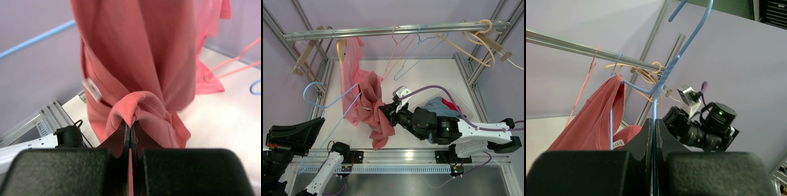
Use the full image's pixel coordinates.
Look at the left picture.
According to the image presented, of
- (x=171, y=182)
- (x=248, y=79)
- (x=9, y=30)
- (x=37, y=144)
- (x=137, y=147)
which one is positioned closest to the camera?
(x=171, y=182)

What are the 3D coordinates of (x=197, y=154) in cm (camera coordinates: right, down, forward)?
(1.4, 1.2, 3.4)

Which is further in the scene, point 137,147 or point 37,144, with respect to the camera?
point 37,144

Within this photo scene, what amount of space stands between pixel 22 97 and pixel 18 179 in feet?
2.350

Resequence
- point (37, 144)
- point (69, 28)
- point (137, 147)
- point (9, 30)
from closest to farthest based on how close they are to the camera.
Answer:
point (137, 147) < point (37, 144) < point (9, 30) < point (69, 28)

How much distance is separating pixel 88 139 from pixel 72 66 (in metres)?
0.315

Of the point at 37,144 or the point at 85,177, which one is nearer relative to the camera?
the point at 85,177

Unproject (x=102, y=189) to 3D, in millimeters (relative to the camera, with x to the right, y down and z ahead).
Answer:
(-6, 19, 33)

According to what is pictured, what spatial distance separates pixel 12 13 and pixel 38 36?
0.090 m

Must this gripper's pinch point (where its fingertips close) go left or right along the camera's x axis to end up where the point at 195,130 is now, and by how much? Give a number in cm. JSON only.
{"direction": "right", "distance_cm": 22.2}

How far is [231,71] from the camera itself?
0.692 meters

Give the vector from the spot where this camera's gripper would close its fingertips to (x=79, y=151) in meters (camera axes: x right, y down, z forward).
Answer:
(-0.010, -0.008, -0.115)

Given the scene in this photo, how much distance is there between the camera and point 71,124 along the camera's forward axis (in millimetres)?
638

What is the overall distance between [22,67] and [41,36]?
13.0 centimetres

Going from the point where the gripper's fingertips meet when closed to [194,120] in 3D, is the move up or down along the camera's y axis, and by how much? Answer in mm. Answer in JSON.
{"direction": "down", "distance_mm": 56}

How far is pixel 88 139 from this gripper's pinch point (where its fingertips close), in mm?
496

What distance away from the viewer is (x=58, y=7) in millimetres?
513

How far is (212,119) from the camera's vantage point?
1.870 feet

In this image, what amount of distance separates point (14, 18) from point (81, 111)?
385mm

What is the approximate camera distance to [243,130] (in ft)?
1.733

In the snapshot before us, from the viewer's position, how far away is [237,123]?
544 millimetres

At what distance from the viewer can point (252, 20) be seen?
0.603 metres

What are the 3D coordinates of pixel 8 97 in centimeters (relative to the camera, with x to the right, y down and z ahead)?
(-45.8, -0.9, 58.5)

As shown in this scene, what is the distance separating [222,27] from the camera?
70.5cm

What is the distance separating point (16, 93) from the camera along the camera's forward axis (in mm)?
598

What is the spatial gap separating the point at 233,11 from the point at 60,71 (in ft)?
2.435

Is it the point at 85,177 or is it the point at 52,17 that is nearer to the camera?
the point at 85,177
